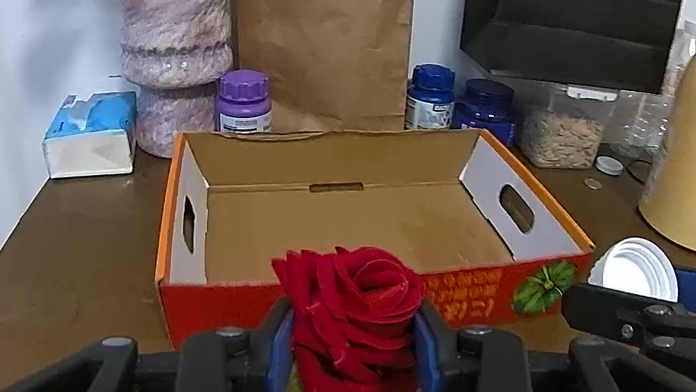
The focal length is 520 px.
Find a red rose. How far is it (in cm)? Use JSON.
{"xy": [356, 301], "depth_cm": 13.1}
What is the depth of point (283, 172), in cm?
53.7
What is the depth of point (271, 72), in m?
0.600
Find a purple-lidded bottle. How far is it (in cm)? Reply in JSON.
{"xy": [244, 104], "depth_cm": 55.1}
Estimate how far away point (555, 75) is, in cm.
57.2
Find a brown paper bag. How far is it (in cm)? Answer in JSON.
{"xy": [321, 1], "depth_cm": 55.5}
